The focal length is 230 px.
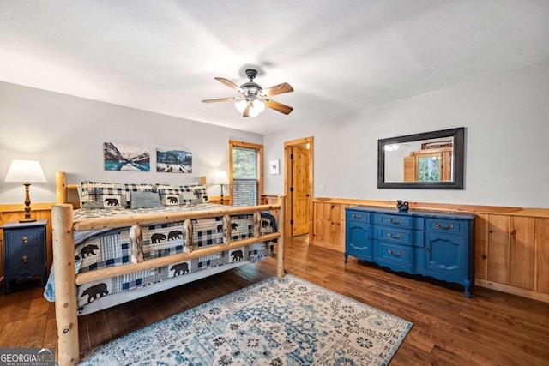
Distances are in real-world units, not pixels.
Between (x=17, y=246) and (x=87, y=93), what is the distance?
1.97m

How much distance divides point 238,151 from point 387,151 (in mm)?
2964

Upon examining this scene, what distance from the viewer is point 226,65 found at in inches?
90.0

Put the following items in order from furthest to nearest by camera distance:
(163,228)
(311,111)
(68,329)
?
(311,111) > (163,228) > (68,329)

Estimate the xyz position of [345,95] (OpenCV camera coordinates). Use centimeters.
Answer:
(95, -117, 311)

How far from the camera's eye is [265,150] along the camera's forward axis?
540cm

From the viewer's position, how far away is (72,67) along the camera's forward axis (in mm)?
2361

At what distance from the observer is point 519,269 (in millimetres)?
2439

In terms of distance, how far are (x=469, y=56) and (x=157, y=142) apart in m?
4.19

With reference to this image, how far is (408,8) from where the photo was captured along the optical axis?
156 centimetres

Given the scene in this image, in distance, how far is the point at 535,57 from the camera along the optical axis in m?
2.21

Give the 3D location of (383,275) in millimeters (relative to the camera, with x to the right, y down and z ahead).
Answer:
(1386, 1184, 2967)

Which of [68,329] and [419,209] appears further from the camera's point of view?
[419,209]

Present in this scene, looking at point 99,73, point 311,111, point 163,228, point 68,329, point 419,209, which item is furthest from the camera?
point 311,111

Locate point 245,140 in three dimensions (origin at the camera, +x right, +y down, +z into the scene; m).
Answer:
(-0.63, -0.94, 5.11)

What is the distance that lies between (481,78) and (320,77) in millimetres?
1840

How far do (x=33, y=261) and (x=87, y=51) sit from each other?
7.55ft

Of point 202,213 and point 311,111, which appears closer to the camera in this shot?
point 202,213

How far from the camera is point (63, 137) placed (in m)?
3.09

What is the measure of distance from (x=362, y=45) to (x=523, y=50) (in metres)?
1.48

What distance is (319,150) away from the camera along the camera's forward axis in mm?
4336

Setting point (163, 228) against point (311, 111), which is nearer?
point (163, 228)

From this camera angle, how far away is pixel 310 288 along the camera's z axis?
8.43 feet
